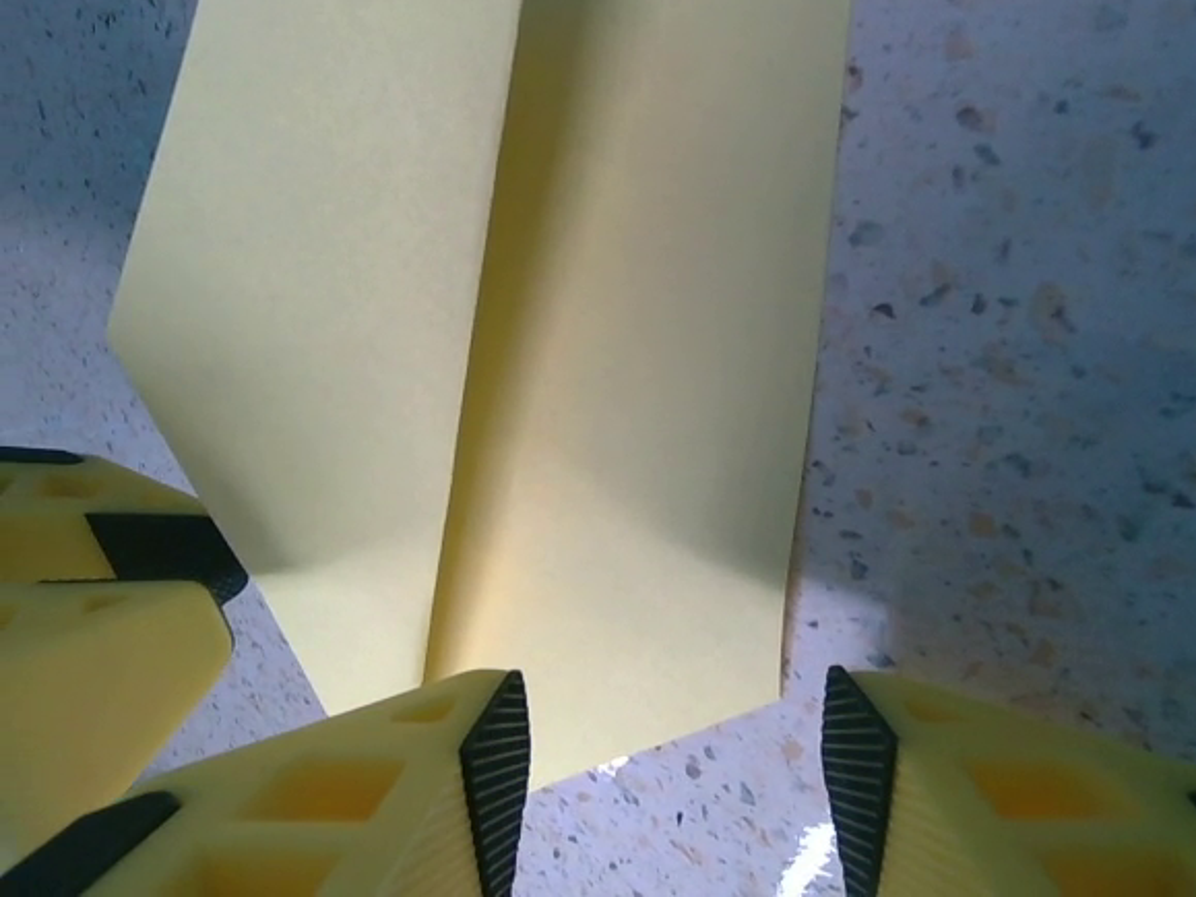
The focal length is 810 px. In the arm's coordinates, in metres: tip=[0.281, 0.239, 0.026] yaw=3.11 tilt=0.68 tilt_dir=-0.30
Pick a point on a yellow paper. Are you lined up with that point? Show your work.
Yellow paper: pixel (641, 395)
Spot straight below the gripper: (766, 635)
Offset right in the picture ≈ -0.020 m
Offset up in the picture ≈ 0.030 m
Picture right, in the arm's axes = (cos(yaw), sin(yaw)) = (cos(3.11), sin(3.11)) = (-1.000, 0.032)
Picture up, in the arm's axes = (-sin(yaw), cos(yaw)) = (-0.032, -1.000)
Move = offset right × picture right + offset up × picture up = -0.020 × (-1.000, 0.032) + 0.030 × (-0.032, -1.000) = (0.019, -0.031) m
Target = tip + move = (0.281, 0.239) + (0.019, -0.031) = (0.300, 0.208) m
Length of the move = √(0.019² + (-0.031)²) = 0.036 m
Lined up (within 0.02 m)? 0.036 ≥ 0.02, so no
